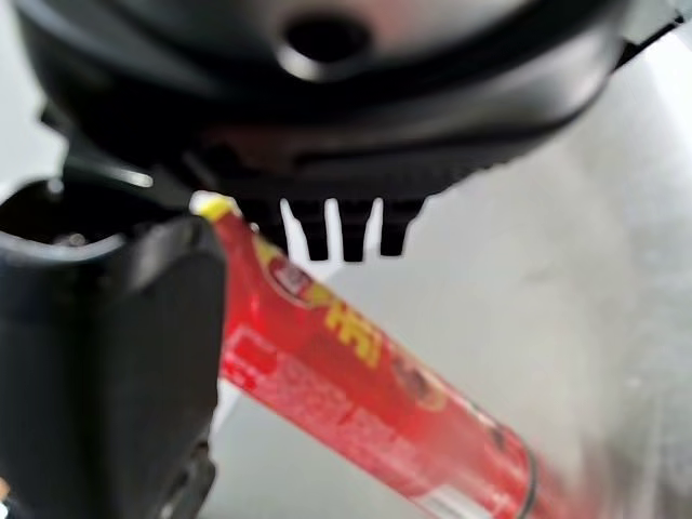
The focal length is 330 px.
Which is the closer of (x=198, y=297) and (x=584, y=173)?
(x=198, y=297)

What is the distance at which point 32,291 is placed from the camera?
54 millimetres

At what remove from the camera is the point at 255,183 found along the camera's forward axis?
0.07 m

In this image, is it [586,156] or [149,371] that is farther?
[586,156]

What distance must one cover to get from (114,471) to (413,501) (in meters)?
0.14

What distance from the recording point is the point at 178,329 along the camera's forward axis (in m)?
0.07

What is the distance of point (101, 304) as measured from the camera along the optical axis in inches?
2.02

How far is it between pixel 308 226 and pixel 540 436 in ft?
0.56

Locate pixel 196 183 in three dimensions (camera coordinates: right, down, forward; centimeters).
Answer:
(-3.0, -1.8, 6.6)

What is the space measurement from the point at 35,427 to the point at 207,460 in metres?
0.04

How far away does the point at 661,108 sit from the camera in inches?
9.80

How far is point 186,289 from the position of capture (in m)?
0.07

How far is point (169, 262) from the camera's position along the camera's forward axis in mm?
61

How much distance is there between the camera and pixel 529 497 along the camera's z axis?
161 millimetres

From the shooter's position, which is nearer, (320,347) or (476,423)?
(320,347)

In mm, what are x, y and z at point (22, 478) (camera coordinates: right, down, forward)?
(-64, 41, 63)

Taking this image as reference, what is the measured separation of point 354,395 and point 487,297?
0.684ft
